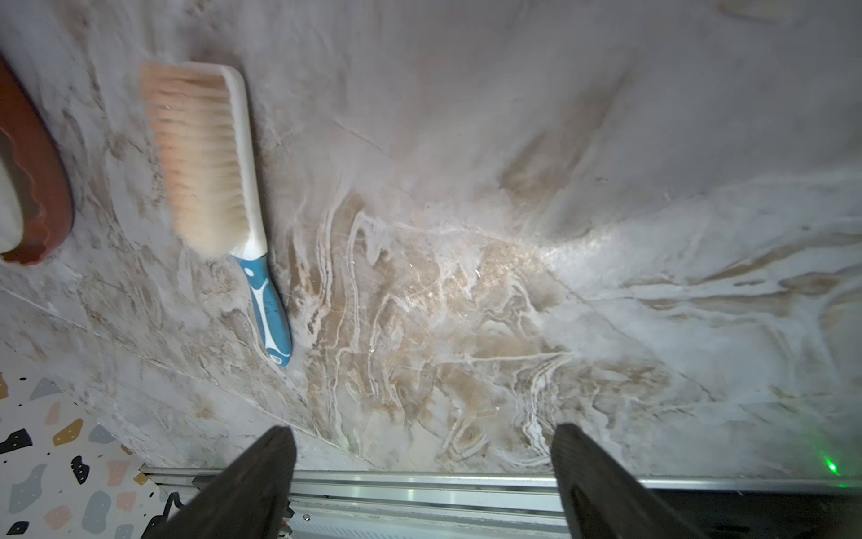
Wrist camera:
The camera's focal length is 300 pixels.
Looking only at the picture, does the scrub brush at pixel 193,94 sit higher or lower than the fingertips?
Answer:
higher
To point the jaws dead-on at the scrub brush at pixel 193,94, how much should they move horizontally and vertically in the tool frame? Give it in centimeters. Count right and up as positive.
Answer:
(-10.1, 9.2)
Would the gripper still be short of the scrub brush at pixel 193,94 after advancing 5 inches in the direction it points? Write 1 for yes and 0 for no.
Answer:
0
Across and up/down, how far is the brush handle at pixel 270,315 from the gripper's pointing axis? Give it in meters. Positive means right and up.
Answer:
(-0.108, -0.034)
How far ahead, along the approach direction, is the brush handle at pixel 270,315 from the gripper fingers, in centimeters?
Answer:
11.0
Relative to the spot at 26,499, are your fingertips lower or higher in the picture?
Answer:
higher
